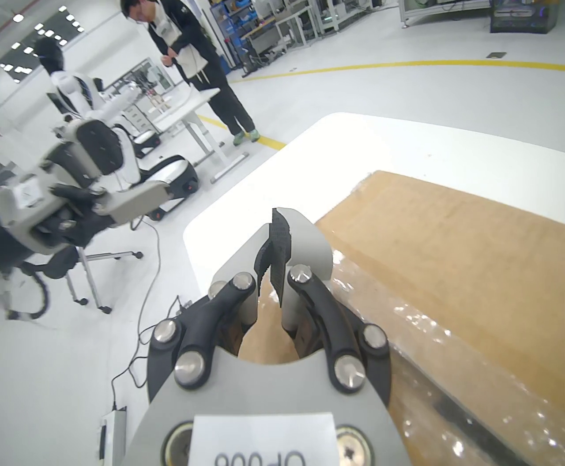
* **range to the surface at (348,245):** 15.4 centimetres
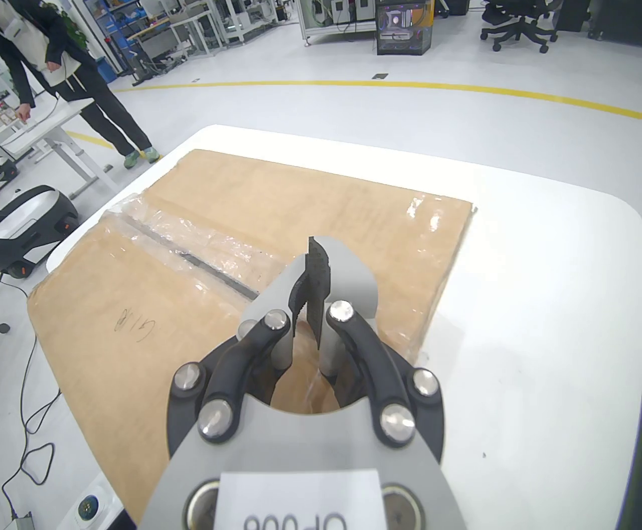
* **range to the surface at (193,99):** 275.6 centimetres
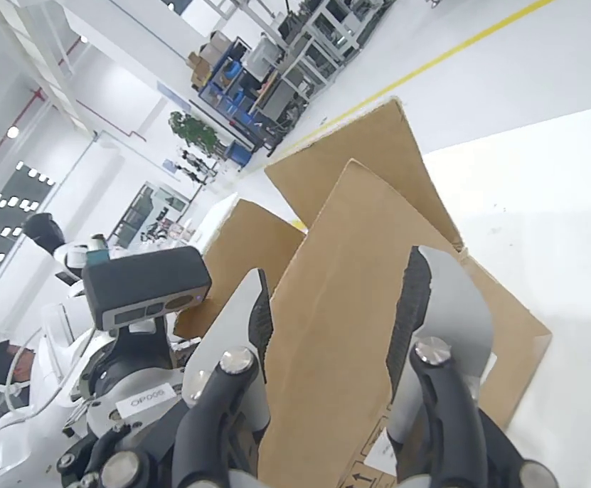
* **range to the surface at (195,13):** 633.0 centimetres
